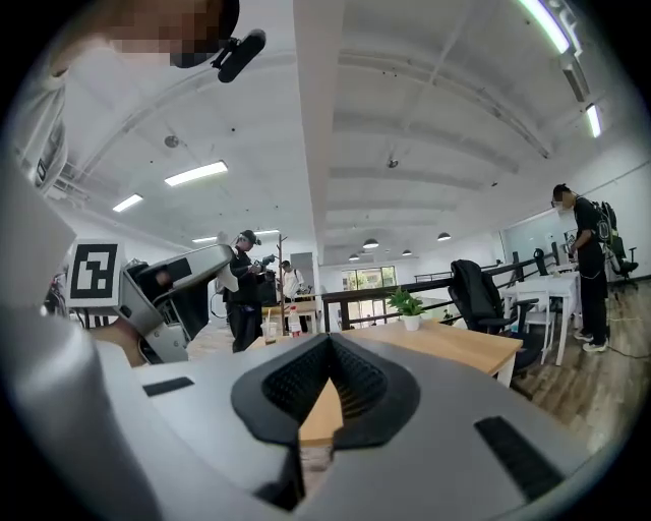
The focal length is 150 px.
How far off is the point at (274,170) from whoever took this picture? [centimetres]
Around 313cm
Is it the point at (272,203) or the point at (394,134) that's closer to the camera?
The point at (394,134)
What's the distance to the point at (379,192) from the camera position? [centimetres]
Around 423cm
